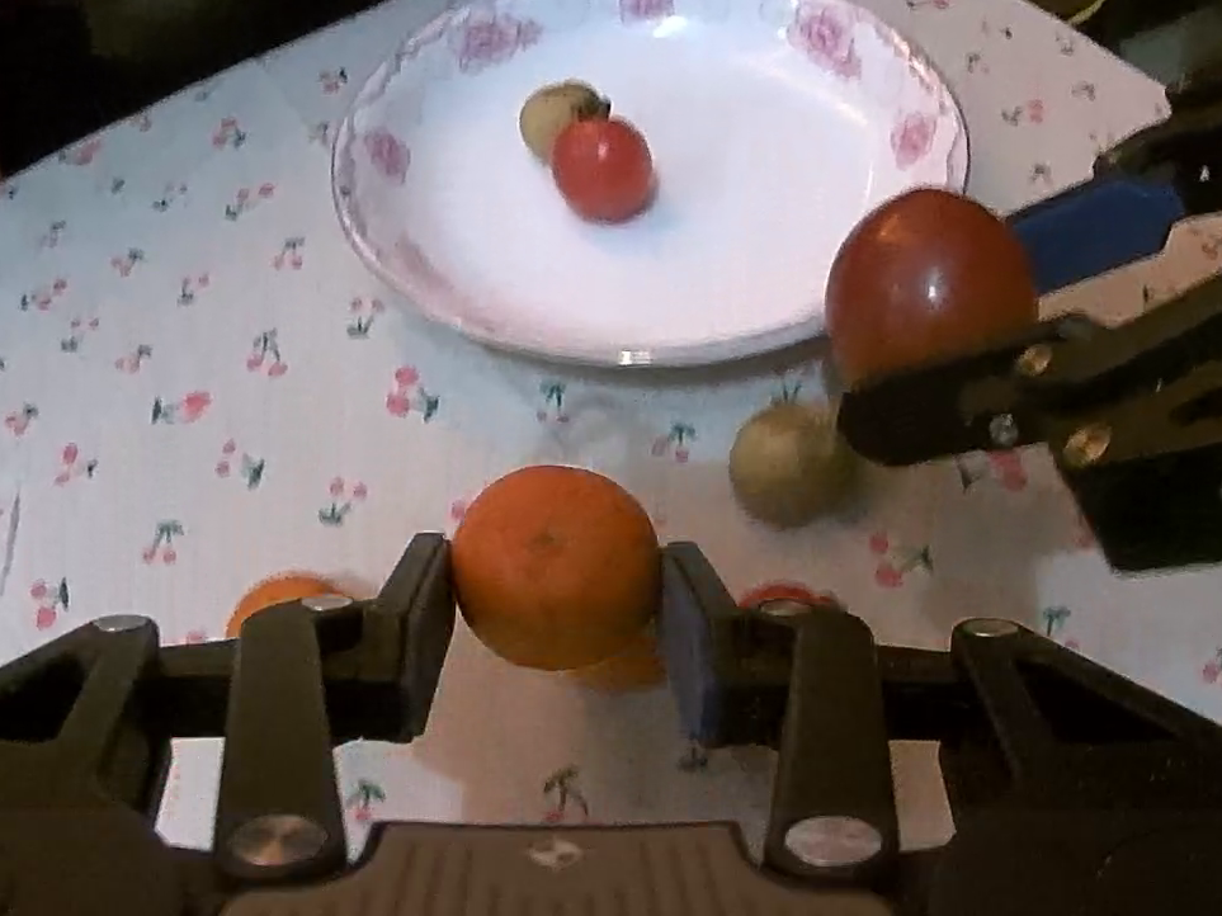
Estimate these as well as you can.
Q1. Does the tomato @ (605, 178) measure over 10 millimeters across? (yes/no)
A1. Yes.

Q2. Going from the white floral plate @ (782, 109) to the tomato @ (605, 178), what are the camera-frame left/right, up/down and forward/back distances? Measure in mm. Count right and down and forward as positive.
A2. (-61, +30, -37)

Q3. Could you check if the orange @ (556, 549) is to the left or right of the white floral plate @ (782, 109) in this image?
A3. left

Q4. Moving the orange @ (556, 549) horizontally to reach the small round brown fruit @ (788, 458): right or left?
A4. right

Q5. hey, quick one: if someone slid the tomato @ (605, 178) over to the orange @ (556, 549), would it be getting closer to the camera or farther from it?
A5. closer

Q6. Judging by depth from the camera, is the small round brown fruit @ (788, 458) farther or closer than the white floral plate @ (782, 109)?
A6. closer

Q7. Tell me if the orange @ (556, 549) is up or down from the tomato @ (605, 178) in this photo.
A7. down

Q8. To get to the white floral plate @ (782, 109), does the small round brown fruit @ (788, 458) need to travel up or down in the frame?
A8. up

